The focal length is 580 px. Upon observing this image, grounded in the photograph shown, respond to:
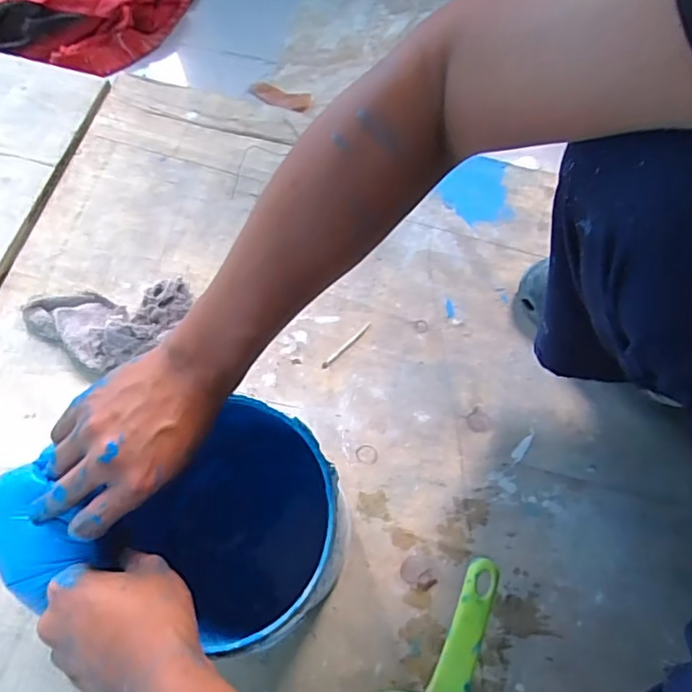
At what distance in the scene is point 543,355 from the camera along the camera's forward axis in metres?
0.54

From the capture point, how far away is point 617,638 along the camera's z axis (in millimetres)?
555

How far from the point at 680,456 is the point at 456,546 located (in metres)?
0.26

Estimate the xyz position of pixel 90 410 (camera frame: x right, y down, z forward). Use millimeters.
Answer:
(-166, 42, 375)

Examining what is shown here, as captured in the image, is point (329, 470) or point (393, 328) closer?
point (329, 470)

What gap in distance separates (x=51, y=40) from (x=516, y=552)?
3.096 feet

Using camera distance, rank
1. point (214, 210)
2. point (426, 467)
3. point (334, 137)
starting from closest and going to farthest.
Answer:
point (334, 137)
point (426, 467)
point (214, 210)

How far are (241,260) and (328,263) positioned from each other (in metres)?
0.06

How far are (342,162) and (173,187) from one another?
1.495ft

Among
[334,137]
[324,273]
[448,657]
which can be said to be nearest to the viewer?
[334,137]

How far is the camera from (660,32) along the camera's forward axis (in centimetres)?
22.2

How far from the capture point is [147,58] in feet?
2.95

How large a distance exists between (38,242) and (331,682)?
1.930 feet

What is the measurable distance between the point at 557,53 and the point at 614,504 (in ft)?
1.63

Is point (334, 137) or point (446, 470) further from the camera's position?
point (446, 470)

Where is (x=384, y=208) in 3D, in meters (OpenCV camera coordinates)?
(0.024, -0.086, 0.362)

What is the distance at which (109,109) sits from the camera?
0.76 m

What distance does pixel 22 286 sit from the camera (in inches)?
26.46

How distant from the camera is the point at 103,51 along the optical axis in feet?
2.89

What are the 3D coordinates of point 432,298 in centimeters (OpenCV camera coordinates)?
(10.2, -5.6, 67.9)

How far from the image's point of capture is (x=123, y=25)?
0.88 m

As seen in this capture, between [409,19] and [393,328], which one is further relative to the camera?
[409,19]

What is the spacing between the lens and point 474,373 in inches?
25.70
